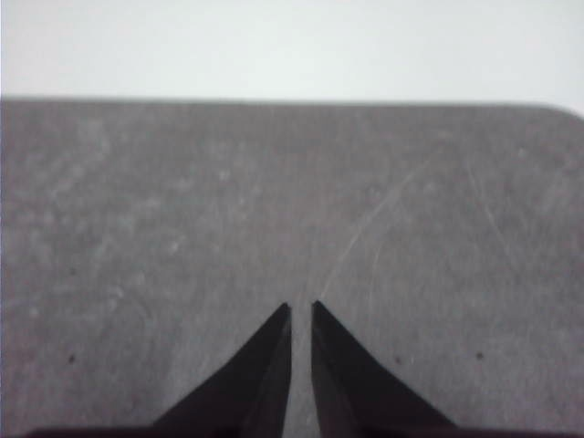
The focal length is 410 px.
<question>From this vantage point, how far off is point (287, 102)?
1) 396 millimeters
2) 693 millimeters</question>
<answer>2</answer>
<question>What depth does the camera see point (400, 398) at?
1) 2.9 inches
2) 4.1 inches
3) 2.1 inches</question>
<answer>1</answer>
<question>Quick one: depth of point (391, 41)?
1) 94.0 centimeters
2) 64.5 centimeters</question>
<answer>2</answer>
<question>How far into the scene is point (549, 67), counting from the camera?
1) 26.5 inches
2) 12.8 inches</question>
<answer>1</answer>
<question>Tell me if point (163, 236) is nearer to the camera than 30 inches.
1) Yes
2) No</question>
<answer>1</answer>
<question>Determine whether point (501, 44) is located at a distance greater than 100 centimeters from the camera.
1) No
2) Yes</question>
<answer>1</answer>
